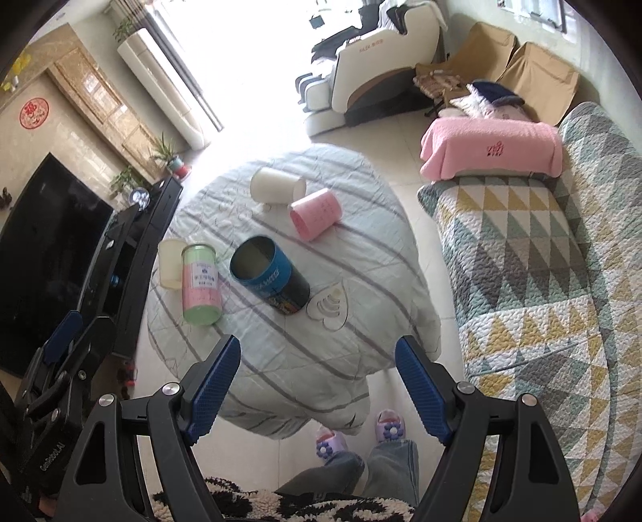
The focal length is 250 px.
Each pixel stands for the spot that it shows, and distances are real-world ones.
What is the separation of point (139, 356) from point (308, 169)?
1.688m

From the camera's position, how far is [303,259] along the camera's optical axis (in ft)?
1.277

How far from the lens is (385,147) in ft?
4.896

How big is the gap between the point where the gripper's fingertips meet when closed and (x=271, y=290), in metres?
0.172

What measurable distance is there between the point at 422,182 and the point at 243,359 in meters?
1.352

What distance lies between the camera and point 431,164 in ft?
2.432

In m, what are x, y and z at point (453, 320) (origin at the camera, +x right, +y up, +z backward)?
(0.570, -0.187, -0.911)

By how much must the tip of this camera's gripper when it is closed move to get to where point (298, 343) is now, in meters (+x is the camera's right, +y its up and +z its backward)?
(-0.026, -0.057, -0.203)

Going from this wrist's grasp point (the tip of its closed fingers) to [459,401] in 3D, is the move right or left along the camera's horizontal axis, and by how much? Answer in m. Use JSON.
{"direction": "right", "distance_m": 0.049}

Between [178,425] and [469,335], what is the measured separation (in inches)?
30.22

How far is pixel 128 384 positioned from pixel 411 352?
1938mm

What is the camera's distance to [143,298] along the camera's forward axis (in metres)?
1.503

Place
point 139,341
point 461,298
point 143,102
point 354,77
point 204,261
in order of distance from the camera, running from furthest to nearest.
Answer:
1. point 143,102
2. point 139,341
3. point 354,77
4. point 461,298
5. point 204,261

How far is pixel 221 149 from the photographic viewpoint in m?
2.152

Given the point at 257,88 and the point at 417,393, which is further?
the point at 257,88

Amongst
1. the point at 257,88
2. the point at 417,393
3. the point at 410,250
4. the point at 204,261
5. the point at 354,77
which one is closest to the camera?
the point at 417,393

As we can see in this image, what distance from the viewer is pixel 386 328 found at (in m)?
0.326

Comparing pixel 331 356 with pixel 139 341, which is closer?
pixel 331 356

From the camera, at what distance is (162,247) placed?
42.6 centimetres

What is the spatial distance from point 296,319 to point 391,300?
5.33 inches

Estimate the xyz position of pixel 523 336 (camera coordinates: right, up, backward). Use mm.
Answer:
(570, -168, -489)

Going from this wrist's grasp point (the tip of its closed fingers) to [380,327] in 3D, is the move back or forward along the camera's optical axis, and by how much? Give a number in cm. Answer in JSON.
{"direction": "forward", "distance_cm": 19.2}

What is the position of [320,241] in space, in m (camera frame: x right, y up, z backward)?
(0.006, 0.054, -0.395)

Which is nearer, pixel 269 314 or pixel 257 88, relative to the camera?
pixel 269 314

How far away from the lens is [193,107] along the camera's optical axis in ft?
6.409

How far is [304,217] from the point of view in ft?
1.175

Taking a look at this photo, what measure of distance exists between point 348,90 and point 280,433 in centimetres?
189.1
